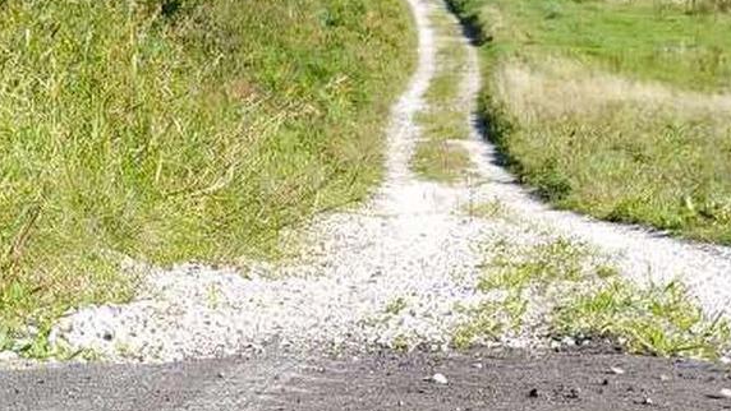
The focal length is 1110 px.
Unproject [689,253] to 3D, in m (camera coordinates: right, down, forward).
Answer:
(3.05, 0.45, 10.42)

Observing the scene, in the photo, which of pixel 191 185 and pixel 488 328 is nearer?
pixel 488 328

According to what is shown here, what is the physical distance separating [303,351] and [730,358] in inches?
92.4

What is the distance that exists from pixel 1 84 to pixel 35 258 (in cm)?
205

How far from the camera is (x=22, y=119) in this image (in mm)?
8352

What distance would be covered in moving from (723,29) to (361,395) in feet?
115

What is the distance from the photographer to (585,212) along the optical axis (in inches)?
538

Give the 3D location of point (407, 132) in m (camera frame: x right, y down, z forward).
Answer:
(0.78, -1.38, 20.67)

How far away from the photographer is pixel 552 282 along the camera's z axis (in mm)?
8366

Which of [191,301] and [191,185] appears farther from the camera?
[191,185]

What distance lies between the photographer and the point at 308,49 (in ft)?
68.3

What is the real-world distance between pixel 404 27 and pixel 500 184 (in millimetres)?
18583

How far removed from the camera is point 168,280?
780 cm

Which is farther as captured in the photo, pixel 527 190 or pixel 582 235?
pixel 527 190

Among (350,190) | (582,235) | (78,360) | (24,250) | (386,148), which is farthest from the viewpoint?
(386,148)

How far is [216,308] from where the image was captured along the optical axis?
7.13 m

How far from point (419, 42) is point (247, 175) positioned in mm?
23555

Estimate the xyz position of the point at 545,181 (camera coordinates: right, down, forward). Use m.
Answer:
(2.56, -0.34, 15.73)

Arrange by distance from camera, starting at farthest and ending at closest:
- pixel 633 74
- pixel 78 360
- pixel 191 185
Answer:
pixel 633 74, pixel 191 185, pixel 78 360

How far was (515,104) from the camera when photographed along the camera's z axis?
71.3 feet

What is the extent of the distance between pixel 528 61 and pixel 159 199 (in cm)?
2038

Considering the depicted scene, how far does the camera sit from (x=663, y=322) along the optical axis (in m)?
6.83

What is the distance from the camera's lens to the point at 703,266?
31.4 feet
